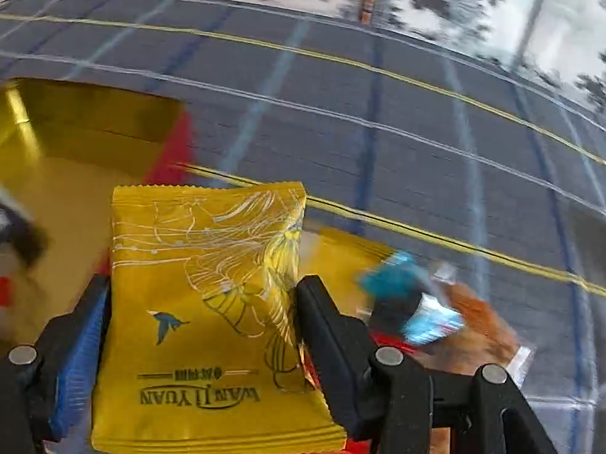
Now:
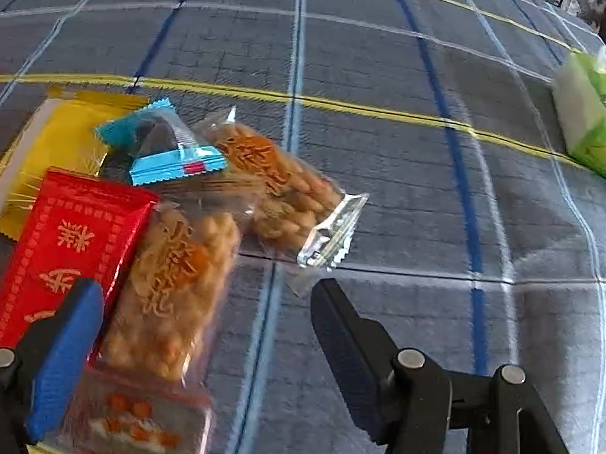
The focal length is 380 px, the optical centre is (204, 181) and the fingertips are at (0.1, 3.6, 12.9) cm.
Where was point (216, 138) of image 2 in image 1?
[448, 297]
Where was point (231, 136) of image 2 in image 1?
[462, 297]
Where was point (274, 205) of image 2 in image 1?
[487, 356]
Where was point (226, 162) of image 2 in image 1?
[462, 322]
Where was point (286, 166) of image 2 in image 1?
[496, 326]
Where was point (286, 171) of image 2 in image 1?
[494, 329]
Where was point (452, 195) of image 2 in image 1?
[570, 339]
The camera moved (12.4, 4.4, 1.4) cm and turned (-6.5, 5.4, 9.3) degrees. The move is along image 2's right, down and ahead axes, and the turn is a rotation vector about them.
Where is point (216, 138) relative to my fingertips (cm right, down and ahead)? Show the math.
Same point in image 1: (448, 297)
Lens distortion: too large to triangulate
Depth by eye ≈ 18.1 cm
Right of the camera = (x - centre x) × depth / focal length = (216 - 204) × 18.1 / 380 = 0.6 cm
Down from the camera = (y - centre y) × depth / focal length = (138 - 181) × 18.1 / 380 = -2.0 cm
Offset = (right, down, depth) - fingertips = (0.6, -2.0, 18.1) - (0.1, 3.6, 12.9) = (0.5, -5.6, 5.2) cm
Between the fingers? no
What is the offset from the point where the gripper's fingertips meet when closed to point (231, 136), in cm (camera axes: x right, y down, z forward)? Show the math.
Same point in image 1: (462, 297)
Lens distortion: too large to triangulate
Depth by eye ≈ 17.9 cm
Right of the camera = (x - centre x) × depth / focal length = (231 - 204) × 17.9 / 380 = 1.3 cm
Down from the camera = (y - centre y) × depth / focal length = (136 - 181) × 17.9 / 380 = -2.1 cm
Offset = (right, down, depth) - fingertips = (1.3, -2.1, 17.9) - (0.1, 3.6, 12.9) = (1.2, -5.7, 5.0) cm
Between the fingers? no
